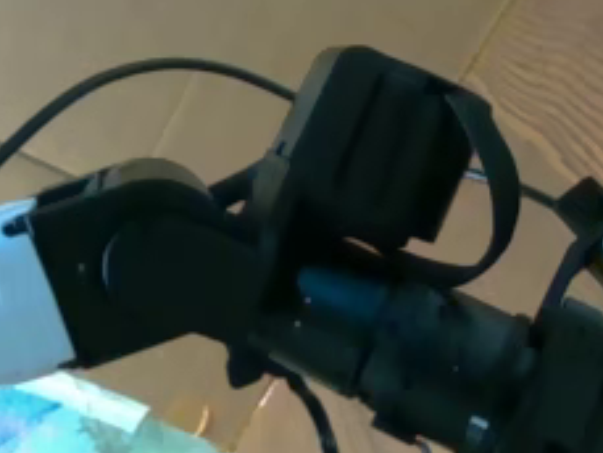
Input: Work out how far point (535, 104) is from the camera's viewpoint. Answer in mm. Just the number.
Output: 636
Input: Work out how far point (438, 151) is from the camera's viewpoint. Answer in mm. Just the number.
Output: 304
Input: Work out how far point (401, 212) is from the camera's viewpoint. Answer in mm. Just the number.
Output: 303
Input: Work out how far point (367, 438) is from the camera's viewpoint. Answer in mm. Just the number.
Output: 641
